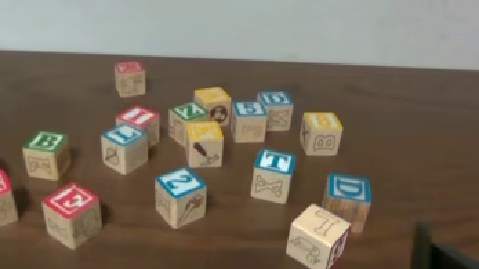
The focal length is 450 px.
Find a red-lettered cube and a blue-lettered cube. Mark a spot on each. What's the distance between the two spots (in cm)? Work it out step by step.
Red-lettered cube: at (71, 206), depth ≈ 31.4 cm
Blue-lettered cube: at (181, 189), depth ≈ 33.0 cm
Offset across the image ≈ 7.8 cm
Depth offset = 33.0 - 31.4 = 1.6 cm
Total distance = sqrt(offset across the image^2 + depth offset^2) = sqrt(7.8^2 + 1.6^2) = 8.0 cm
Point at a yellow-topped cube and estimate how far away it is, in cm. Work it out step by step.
Position in the image: (203, 131)
Edges: (204, 122), (204, 166)
Span in pixels = 166 - 122 = 44 px
Real span ≈ 4.0 cm
Distance = focal length * real span / span in pixels = 450 * 4.0 / 44 = 40.9 cm
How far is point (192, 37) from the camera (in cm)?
60.8
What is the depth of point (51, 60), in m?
0.603
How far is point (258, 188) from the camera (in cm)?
36.7
